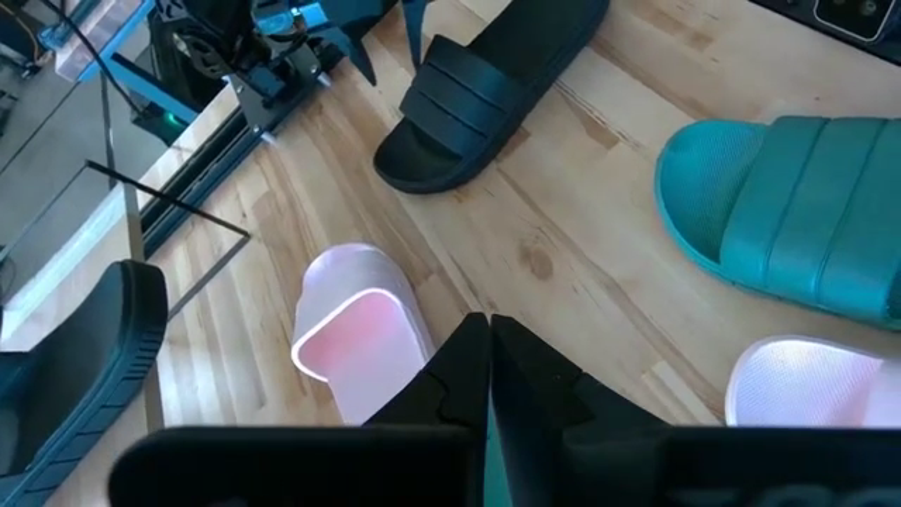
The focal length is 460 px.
[request] Which direction, up or down in its own view, must the hand go to point right at the pale pink rubber slide seen at <361, 349>?
[reply] Down
[request] How far should I advance the hand so its fingertips are level with the pale pink rubber slide seen at <361, 349>? Give it in inches.
[reply] Approximately 8.5 inches
[request] Please report the distance between the fingertips and the wide strap seen at <811, 241>. Give it in inches.
[reply] Approximately 8.0 inches
[request] Is the target, the pale pink rubber slide seen at <361, 349>, left or right of where the fingers are?
[reply] Left
